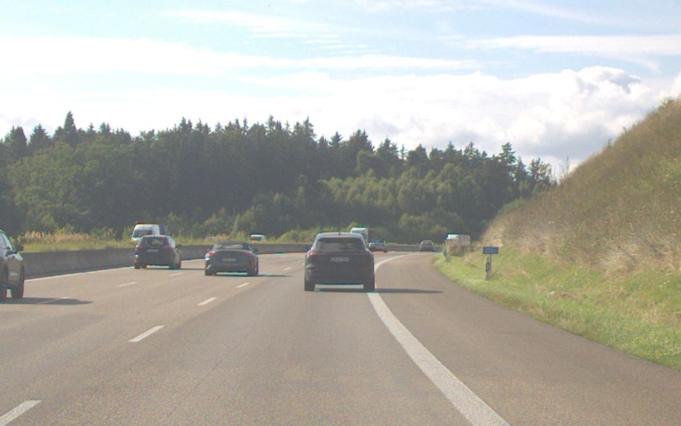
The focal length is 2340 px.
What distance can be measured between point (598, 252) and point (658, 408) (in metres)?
53.8

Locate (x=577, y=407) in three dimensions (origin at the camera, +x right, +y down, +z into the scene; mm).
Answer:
(2102, 1719, 20753)

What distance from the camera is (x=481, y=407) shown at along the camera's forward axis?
67.7ft

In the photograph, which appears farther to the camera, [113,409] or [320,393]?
[320,393]

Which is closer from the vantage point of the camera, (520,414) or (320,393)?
(520,414)

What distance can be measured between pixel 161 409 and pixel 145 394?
188 cm

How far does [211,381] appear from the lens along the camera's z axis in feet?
80.5

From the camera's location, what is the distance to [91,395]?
72.2ft

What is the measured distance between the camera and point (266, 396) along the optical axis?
21.9 metres

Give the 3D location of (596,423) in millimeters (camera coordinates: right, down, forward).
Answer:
(2101, 1715, 19161)

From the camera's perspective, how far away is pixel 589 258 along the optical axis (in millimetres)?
78183

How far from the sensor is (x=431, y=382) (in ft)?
81.3

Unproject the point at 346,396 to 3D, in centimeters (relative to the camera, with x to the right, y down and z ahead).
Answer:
(6, 172, 2204)

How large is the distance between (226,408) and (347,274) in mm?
42241

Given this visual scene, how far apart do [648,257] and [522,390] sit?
3789cm

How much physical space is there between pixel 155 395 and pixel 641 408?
4.60 m

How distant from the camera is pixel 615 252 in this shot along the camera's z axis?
69.9 metres

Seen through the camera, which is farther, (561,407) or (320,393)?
(320,393)

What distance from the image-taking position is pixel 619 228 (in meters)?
72.4

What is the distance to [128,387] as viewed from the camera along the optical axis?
23254mm

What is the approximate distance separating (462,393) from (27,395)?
4238 mm
